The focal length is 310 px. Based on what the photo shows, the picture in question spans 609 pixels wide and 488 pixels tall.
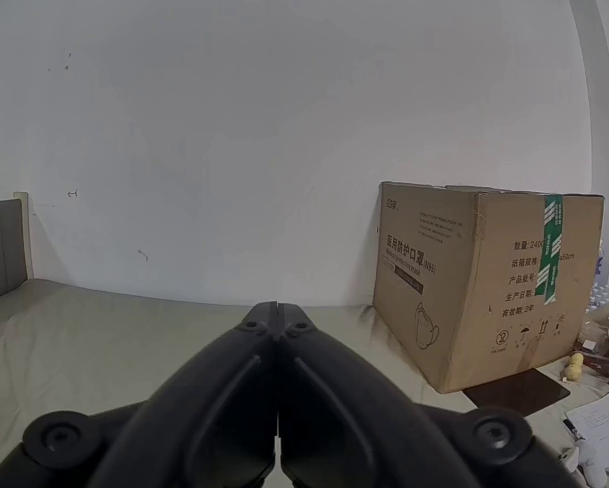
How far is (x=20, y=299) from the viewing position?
85.3cm

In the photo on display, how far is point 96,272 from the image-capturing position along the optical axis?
1130 mm

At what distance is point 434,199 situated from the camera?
2.586 ft

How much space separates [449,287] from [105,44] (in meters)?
1.49

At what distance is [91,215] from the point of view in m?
1.08

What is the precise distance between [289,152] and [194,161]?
1.179ft

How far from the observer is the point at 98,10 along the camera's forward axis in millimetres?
872

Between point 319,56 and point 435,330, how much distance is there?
40.19 inches

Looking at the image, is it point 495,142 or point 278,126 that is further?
point 495,142

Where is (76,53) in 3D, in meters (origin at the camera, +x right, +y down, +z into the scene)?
(-0.969, -0.759, 0.908)

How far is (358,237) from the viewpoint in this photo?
1233mm

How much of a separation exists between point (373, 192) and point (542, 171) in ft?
3.16

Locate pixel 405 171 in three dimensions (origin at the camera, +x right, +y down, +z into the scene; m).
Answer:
(0.410, -0.276, 1.197)

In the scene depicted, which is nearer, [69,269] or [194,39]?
[194,39]

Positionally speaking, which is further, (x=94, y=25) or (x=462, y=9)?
(x=462, y=9)

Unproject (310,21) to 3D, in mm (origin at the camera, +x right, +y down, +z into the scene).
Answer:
(41, -857, 1012)

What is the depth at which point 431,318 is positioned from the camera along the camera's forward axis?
2.616ft

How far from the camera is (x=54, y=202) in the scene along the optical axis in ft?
3.42

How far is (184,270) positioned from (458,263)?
37.66 inches

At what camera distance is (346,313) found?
1.20 m

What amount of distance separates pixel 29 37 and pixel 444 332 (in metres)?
1.98
